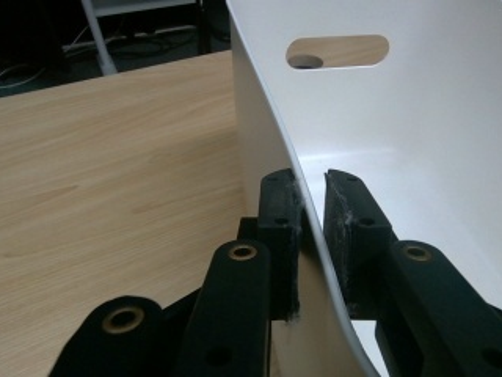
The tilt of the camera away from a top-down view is 45 deg.
